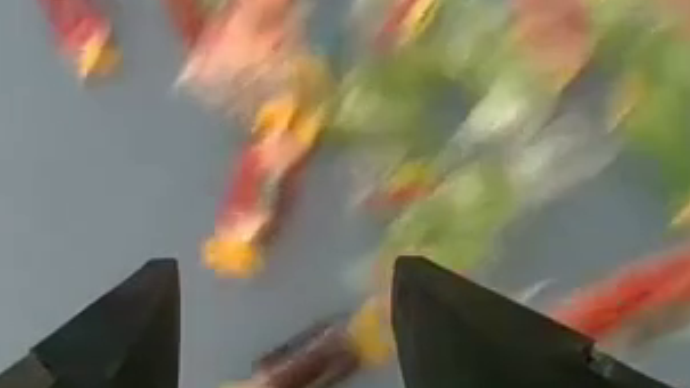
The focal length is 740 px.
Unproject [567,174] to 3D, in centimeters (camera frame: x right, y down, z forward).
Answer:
(6.6, -0.6, 23.8)

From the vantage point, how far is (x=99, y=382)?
0.216 feet

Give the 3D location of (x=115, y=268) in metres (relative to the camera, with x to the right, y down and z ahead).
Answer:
(-0.071, 0.023, 0.220)

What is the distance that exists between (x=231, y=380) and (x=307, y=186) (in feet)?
0.206

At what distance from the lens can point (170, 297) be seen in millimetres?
91

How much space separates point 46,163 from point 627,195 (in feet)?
0.589

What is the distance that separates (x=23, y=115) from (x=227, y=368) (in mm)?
107

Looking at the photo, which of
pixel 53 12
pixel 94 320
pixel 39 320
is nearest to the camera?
pixel 94 320

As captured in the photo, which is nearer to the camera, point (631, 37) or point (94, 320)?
point (94, 320)

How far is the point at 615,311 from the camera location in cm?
22.7

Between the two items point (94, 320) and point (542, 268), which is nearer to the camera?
point (94, 320)

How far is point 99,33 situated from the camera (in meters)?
0.237

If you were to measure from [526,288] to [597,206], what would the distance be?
34 millimetres

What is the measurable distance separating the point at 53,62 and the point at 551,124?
0.162 meters

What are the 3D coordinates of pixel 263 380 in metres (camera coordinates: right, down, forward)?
(-0.024, 0.053, 0.212)

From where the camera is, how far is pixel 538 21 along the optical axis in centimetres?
24.1

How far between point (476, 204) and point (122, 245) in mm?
108

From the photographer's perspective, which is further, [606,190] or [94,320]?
[606,190]

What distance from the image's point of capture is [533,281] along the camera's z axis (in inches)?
8.99

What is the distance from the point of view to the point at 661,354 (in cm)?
22.6

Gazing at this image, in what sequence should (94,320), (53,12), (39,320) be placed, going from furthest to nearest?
(53,12) → (39,320) → (94,320)

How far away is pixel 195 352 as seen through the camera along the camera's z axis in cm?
21.5

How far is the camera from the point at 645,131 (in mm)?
237
